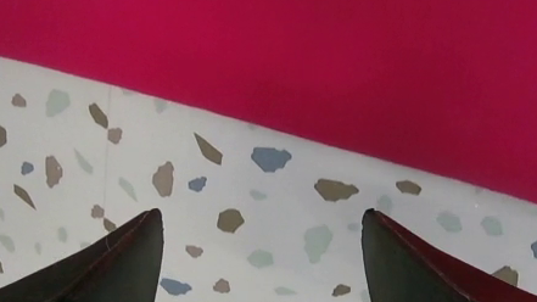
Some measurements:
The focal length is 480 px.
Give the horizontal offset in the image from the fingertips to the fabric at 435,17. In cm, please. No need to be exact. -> 6 right
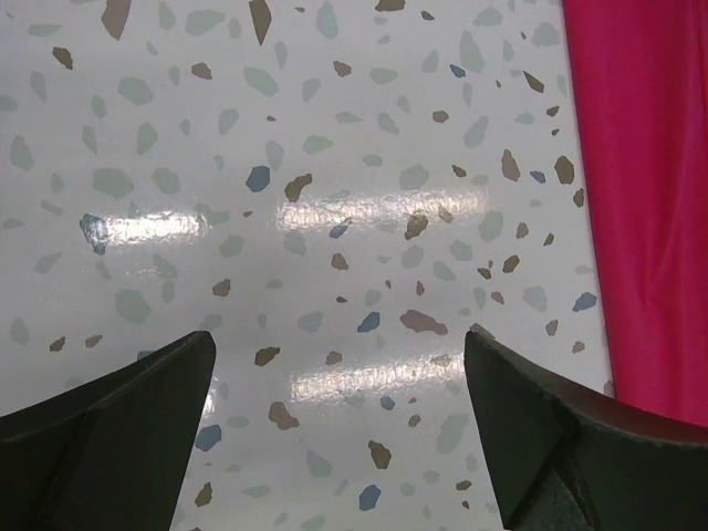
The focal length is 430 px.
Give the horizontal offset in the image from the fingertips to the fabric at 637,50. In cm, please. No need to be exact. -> 20 right
